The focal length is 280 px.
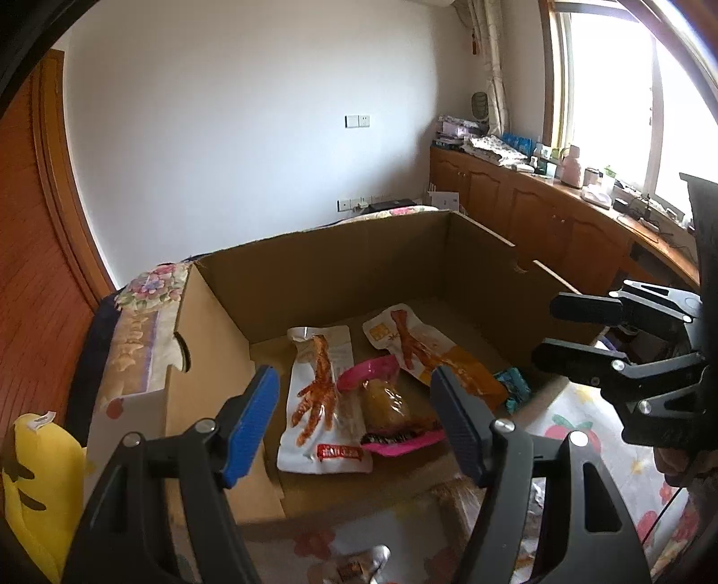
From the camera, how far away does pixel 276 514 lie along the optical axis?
0.496 feet

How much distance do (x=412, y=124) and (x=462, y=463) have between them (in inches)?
83.04

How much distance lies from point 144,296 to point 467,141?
1.909 meters

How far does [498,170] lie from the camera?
4.378 ft

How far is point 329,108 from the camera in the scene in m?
1.445

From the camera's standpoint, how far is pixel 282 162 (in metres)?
1.561

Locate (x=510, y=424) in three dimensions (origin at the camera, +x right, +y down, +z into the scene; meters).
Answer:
(0.049, 0.040, 0.071)

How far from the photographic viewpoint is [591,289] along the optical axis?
97.8 centimetres

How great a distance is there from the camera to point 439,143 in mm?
1743

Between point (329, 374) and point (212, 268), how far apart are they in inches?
6.19

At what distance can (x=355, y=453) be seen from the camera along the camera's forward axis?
197 millimetres

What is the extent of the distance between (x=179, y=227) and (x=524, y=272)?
6.227 ft

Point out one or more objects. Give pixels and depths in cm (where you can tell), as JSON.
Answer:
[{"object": "yellow plush", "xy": [32, 472]}, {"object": "white chicken-foot packet", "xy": [321, 404], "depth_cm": 23.0}, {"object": "orange chicken-foot packet", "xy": [422, 351], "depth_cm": 28.0}, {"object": "pink snack packet", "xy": [391, 413], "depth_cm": 21.1}, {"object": "small teal packet", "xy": [514, 389], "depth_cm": 23.5}, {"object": "open cardboard box", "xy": [359, 256], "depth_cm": 30.4}]

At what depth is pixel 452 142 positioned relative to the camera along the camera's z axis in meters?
1.620

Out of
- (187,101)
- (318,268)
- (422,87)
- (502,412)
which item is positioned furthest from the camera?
(422,87)

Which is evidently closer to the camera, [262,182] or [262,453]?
[262,453]

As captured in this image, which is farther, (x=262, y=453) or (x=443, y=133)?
(x=443, y=133)

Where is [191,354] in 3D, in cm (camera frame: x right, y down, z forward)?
(-11.6, 4.0, 16.7)
